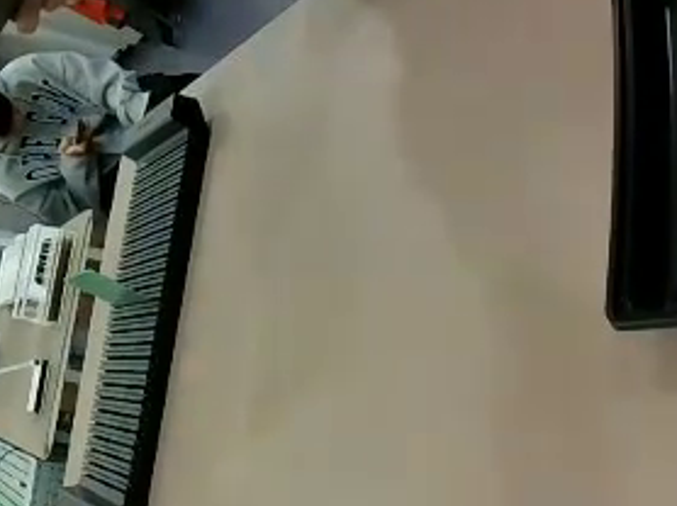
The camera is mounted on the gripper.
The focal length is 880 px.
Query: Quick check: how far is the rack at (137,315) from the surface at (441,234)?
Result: 49.6 centimeters
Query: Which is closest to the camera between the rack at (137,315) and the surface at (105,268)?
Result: The rack at (137,315)
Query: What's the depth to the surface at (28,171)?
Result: 265.0 centimeters
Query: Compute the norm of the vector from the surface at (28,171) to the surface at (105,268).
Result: 165.0 centimeters
